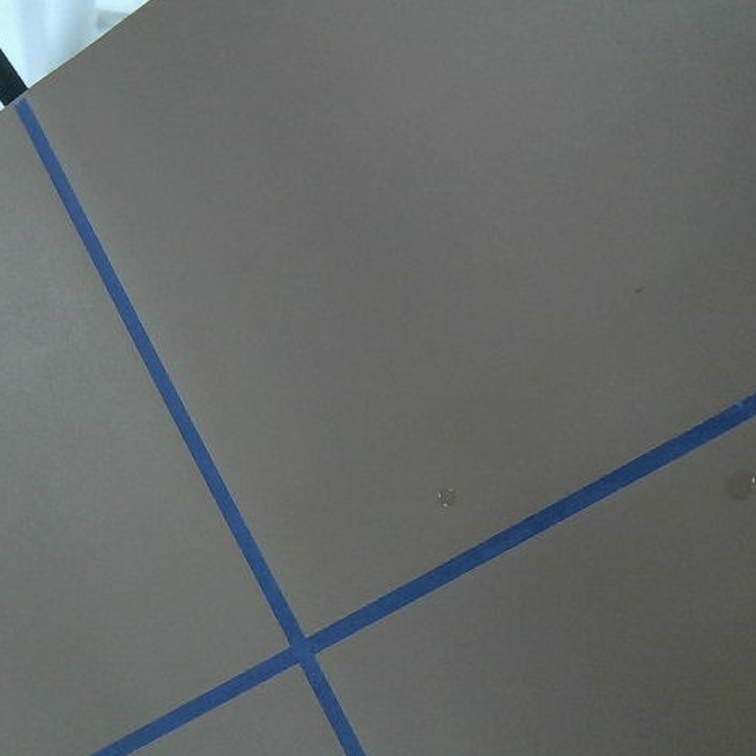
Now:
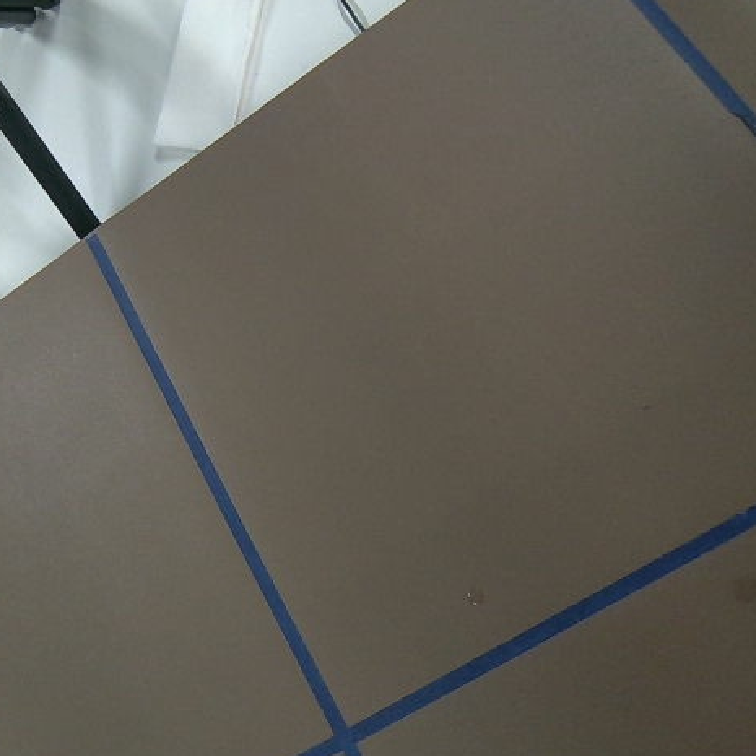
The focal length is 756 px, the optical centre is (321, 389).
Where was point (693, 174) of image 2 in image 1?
[700, 30]
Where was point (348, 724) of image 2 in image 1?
[306, 634]
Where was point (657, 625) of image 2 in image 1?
[643, 524]
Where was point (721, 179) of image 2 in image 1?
[730, 36]
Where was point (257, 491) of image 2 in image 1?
[208, 386]
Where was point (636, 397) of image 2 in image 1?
[628, 278]
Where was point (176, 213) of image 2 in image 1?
[116, 74]
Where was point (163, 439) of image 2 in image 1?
[103, 329]
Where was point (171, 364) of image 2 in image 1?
[111, 246]
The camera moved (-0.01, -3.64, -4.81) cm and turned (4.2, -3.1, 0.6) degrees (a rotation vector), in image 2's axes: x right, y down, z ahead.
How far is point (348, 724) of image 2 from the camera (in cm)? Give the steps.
In image 1: (306, 634)
Lens distortion: small
With the camera's turn undone = (306, 634) rotated by (-4.2, 3.1, -0.6) degrees = (350, 697)
Parallax in y = 697 − 724 = -27 px
Pixels from centre = 697 − 389 = 308 px
Depth = (focal length × move down − pixels from centre × move ahead) ÷ parallax = (756 × (-3.64) − 308 × (-4.81)) ÷ (-27) = (-2751.84 − (-1481.48)) ÷ (-27) = -1270.36 ÷ (-27) = 47.1 cm
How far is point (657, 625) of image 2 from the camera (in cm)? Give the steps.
In image 1: (643, 524)
Lens distortion: small
With the camera's turn undone = (643, 524) rotated by (-4.2, 3.1, -0.6) degrees = (700, 583)
Parallax in x = 700 − 657 = 43 px
Pixels from centre = 700 − 321 = 379 px
Depth = (focal length × move right − pixels from centre × move ahead) ÷ parallax = (756 × (-0.01) − 379 × (-4.81)) ÷ 43 = (-7.56 − (-1822.99)) ÷ 43 = 1815.43 ÷ 43 = 42.2 cm
